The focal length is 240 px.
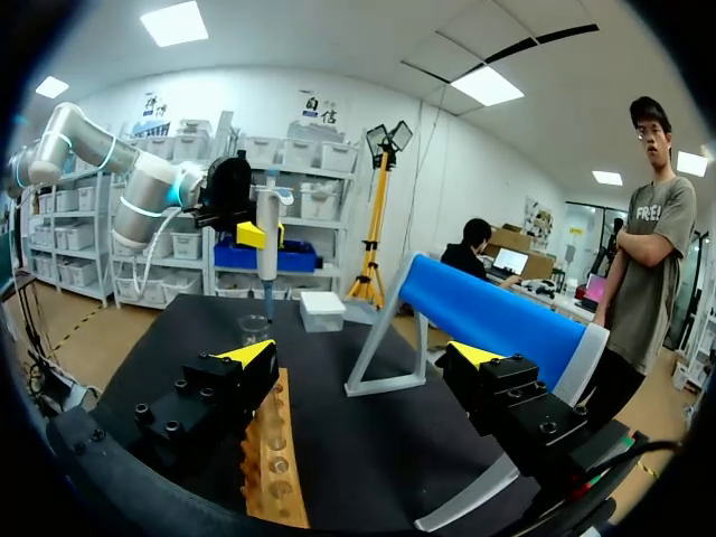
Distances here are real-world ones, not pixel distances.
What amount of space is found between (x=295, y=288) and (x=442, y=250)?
1555mm

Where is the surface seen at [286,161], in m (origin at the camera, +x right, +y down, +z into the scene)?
(-0.613, -0.813, 1.716)

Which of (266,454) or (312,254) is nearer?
(266,454)

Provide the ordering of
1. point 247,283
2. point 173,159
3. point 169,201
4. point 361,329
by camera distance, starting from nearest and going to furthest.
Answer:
point 169,201 → point 361,329 → point 173,159 → point 247,283

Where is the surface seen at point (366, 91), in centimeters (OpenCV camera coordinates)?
(3.8, -194.3, 217.1)

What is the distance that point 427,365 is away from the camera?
0.497 metres

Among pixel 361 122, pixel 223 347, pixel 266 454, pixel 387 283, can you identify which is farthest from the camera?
pixel 387 283

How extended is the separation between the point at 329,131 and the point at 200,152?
1303 mm

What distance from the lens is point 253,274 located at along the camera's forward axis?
80.36 inches

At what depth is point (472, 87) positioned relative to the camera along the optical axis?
1782mm

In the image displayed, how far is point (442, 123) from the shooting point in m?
2.573

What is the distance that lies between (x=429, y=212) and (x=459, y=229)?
1.855 feet

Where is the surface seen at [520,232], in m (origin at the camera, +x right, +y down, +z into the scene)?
(2.685, -0.518, 3.358)

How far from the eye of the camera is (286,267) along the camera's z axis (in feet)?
5.897

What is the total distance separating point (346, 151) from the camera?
5.847 ft

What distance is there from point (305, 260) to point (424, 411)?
160.5 centimetres

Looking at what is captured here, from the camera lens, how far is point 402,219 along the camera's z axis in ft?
8.812

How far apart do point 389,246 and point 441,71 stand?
2056 millimetres

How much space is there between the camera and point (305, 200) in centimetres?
178.6

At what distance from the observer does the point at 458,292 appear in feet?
0.810

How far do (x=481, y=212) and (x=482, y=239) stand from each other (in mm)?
1811

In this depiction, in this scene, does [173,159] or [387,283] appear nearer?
[173,159]

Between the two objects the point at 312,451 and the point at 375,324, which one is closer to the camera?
the point at 312,451
